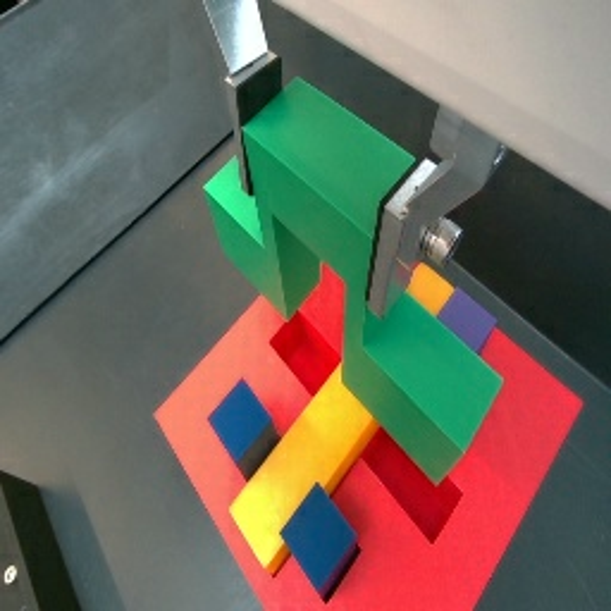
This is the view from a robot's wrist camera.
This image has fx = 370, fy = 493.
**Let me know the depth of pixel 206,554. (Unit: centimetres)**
30.4 cm.

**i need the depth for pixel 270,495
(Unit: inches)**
Close to 9.4 in.

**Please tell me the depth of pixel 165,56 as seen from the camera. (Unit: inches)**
Depth: 18.4 in.

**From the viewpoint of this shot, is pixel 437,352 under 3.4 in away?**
no

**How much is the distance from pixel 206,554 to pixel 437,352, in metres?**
Just about 0.241 m.

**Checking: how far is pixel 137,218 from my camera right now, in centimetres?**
I'd say 46.6 cm.

